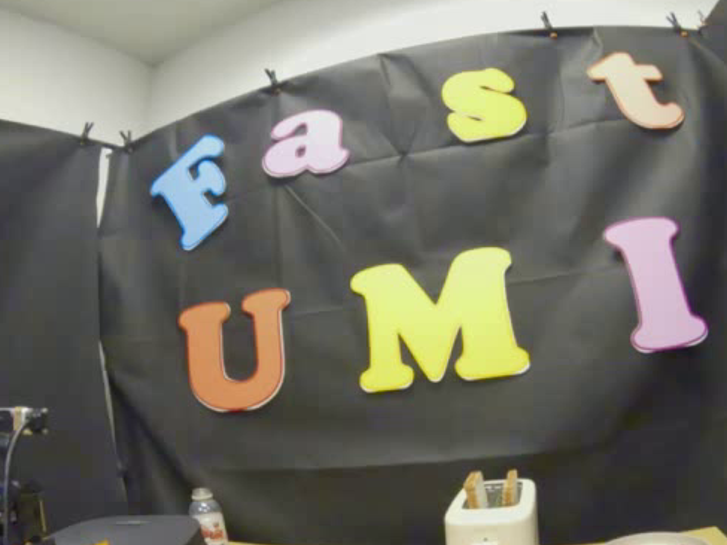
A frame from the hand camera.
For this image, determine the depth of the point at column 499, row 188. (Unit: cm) approximately 102.3 cm
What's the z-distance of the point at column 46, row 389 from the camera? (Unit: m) approximately 1.024 m
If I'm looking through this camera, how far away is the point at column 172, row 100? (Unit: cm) approximately 195.7 cm
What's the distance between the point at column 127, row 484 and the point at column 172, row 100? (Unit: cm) approximately 181.3 cm
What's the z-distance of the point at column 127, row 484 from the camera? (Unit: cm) approximately 102.3 cm
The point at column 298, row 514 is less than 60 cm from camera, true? nope
